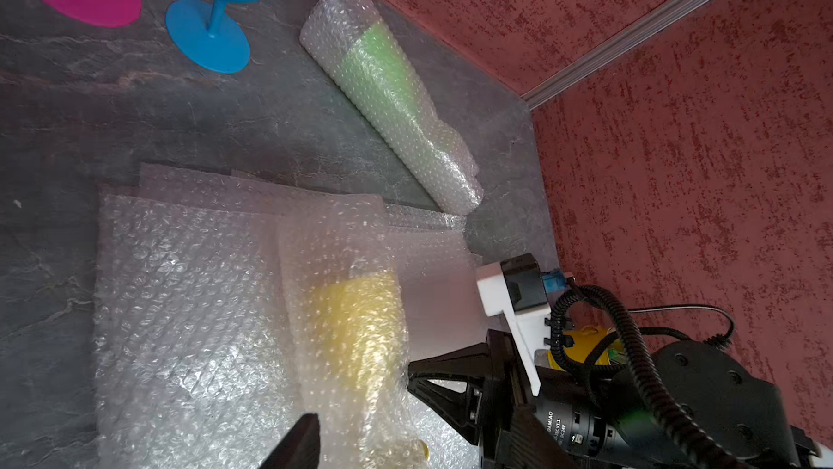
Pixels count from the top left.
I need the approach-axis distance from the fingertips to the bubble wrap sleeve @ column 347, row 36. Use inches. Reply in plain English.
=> Counting only the direction the gripper points, the bubble wrap sleeve @ column 347, row 36 is ahead of the jaw tips by 14.3 in.
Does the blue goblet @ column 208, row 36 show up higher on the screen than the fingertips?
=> Yes.
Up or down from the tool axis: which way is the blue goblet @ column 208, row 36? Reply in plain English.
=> In the gripper's own frame, the vertical direction toward the blue goblet @ column 208, row 36 is up.
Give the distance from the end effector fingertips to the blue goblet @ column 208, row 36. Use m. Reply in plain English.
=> Right now, the blue goblet @ column 208, row 36 is 0.410 m from the gripper tips.
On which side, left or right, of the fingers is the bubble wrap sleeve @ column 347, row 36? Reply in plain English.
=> To line up with the bubble wrap sleeve @ column 347, row 36, the gripper must shift left.
